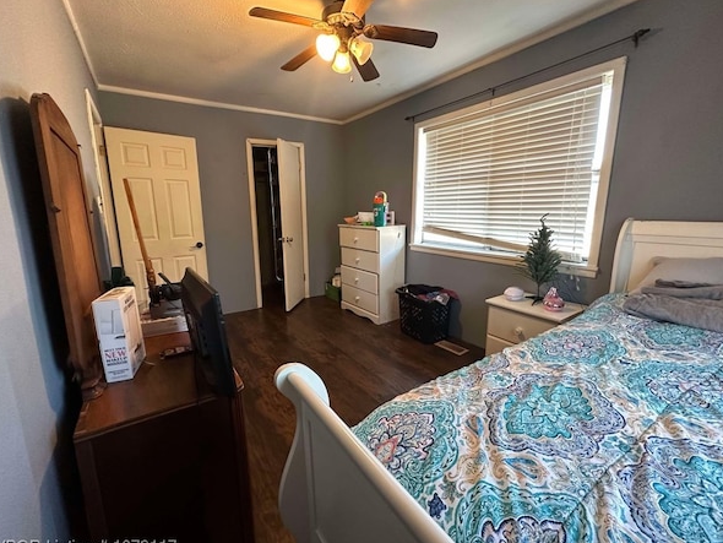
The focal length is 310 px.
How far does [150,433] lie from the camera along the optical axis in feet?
2.96

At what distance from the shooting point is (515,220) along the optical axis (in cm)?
255

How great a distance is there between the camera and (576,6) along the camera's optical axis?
187cm

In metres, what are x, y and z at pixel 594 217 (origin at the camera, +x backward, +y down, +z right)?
(-2.08, -0.35, 1.52)

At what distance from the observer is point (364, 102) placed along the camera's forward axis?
138 inches

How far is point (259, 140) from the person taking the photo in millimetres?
3720

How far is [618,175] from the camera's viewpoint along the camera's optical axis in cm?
196

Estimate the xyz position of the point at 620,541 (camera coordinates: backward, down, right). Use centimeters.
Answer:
(-49, 41, 40)

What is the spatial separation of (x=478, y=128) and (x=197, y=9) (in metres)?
2.18

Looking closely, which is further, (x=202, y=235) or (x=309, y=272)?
(x=309, y=272)

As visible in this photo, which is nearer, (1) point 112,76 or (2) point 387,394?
(2) point 387,394

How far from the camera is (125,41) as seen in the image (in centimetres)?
213

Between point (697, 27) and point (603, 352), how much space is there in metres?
1.78

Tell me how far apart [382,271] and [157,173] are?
250 cm

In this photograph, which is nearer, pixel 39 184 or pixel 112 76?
pixel 39 184

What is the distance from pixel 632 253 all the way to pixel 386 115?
8.83ft

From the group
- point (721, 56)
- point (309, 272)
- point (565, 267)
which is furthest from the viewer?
point (309, 272)

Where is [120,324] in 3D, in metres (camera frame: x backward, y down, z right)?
(-1.00, 0.17, -0.78)

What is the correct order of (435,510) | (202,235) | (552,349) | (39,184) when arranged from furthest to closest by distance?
(202,235) → (552,349) → (39,184) → (435,510)

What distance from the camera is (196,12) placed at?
1.83 metres

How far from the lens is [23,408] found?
0.69 meters

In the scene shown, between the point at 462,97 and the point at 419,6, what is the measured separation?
3.43ft

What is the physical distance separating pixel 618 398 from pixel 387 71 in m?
2.81
